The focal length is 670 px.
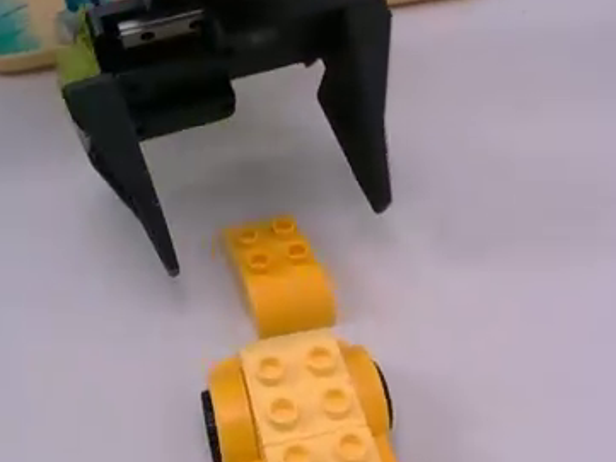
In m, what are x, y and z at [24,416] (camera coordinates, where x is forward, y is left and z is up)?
(0.237, 0.105, -0.069)

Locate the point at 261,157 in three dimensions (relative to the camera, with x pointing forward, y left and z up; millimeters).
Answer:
(358, 25, 39)

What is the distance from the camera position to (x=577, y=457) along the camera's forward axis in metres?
0.234

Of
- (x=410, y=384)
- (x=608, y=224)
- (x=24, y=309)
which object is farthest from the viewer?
(x=608, y=224)

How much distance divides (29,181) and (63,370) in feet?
0.421

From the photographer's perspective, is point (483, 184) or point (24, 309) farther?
point (483, 184)

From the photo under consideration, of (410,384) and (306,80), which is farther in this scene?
(306,80)

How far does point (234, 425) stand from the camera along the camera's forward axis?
0.671 ft

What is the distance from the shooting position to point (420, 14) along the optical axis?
481 millimetres

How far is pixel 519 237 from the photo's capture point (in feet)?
1.034

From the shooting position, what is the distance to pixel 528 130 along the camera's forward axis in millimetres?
379

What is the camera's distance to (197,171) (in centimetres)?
34.8

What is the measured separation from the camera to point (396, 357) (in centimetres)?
26.3

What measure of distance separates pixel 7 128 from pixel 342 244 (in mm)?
210

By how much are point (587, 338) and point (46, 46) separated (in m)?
0.366

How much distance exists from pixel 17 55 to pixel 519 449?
14.15 inches

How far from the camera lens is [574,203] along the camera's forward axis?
1.097ft

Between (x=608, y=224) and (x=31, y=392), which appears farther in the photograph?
(x=608, y=224)

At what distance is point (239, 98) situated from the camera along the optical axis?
1.313ft

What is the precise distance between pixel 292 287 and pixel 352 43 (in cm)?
9.6

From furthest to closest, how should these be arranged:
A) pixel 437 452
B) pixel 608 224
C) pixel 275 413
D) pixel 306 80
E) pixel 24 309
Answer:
pixel 306 80 → pixel 608 224 → pixel 24 309 → pixel 437 452 → pixel 275 413

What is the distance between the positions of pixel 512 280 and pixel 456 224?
40 millimetres

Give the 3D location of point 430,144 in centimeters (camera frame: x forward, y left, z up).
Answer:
(36.9, -6.5, 4.6)
